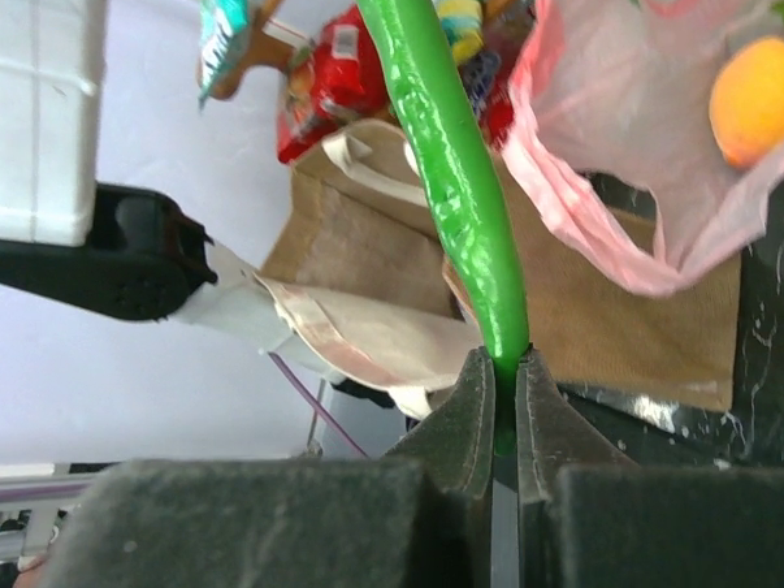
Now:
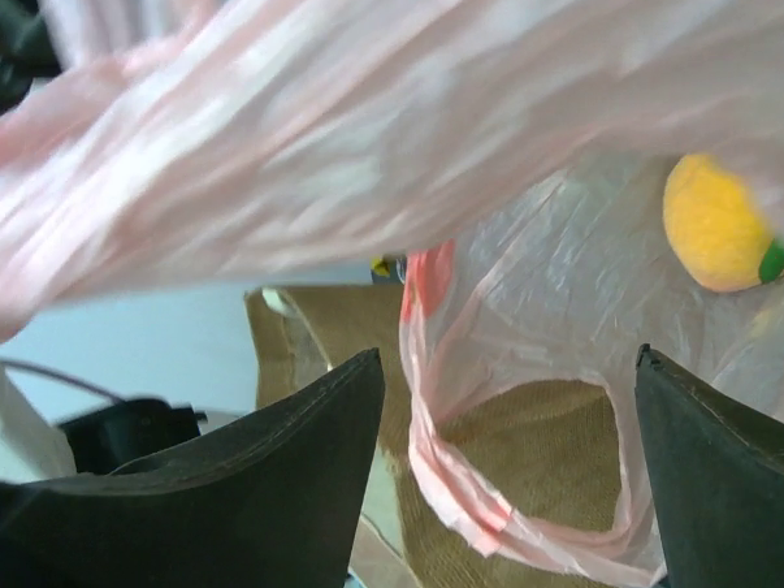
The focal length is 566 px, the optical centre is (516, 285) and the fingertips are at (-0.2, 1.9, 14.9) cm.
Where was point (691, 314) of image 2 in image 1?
[715, 187]
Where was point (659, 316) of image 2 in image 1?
[693, 176]
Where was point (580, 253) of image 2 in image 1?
[644, 108]
